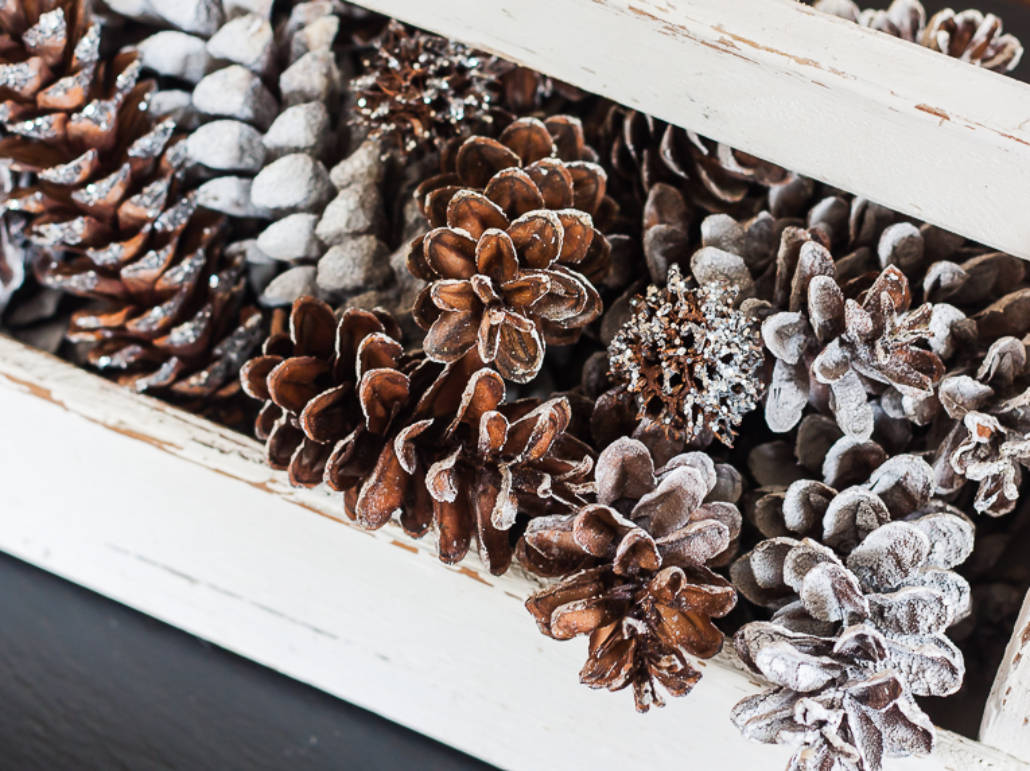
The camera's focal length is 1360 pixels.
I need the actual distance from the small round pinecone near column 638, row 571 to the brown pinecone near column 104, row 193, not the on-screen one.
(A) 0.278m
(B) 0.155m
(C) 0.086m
(B)

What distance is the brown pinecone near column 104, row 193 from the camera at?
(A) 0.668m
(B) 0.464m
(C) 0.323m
(C)

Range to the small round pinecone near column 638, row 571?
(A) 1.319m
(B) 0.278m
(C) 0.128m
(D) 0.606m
(B)

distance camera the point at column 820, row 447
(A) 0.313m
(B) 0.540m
(A)

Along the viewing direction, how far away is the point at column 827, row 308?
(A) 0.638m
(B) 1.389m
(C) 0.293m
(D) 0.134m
(C)

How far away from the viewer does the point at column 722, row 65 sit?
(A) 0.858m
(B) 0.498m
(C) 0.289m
(C)

